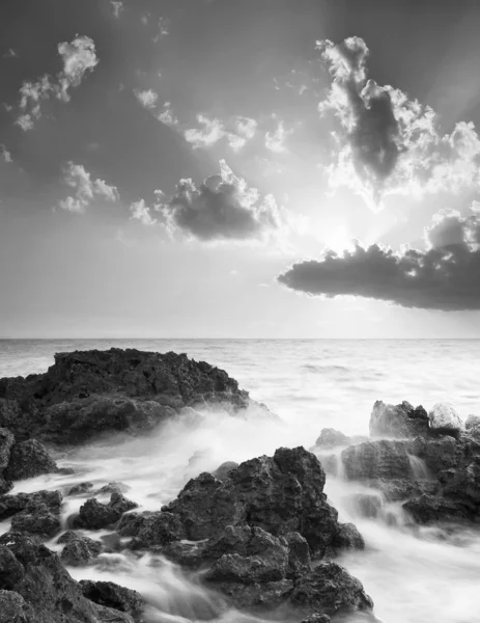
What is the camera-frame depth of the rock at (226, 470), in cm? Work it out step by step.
Edges: (216, 478), (233, 461)
Physical size parallel to the image plane ≈ 34.2 cm
Size in pixels = √((233 − 216)² + (478 − 461)²) = 24 px
Focal length ≈ 490 px
Depth = focal length × physical size / size in pixels = 490 × 34.2 / 24 = 698.2 cm
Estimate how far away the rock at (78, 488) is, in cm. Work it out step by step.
Edges: (68, 490), (93, 486)
Physical size parallel to the image plane ≈ 36.4 cm
Size in pixels = √((93 − 68)² + (490 − 486)²) = 25 px
Depth = focal length × physical size / size in pixels = 490 × 36.4 / 25 = 713.4 cm
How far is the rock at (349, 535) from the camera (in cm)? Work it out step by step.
Edges: (332, 542), (364, 542)
Physical size parallel to the image plane ≈ 36.8 cm
Size in pixels = 364 − 332 = 32 px
Depth = focal length × physical size / size in pixels = 490 × 36.8 / 32 = 563.5 cm
